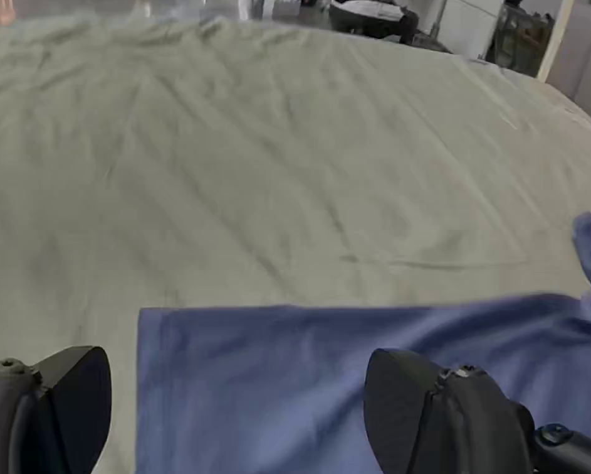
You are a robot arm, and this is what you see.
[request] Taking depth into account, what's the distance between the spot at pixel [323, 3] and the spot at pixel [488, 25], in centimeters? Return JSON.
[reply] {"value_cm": 178.0}
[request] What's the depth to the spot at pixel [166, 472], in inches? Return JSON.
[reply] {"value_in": 5.6}
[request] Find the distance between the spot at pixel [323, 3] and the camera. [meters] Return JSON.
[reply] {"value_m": 3.241}
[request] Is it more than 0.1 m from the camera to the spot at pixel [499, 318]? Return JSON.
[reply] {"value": true}
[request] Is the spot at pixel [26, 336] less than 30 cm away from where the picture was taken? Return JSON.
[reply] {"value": true}
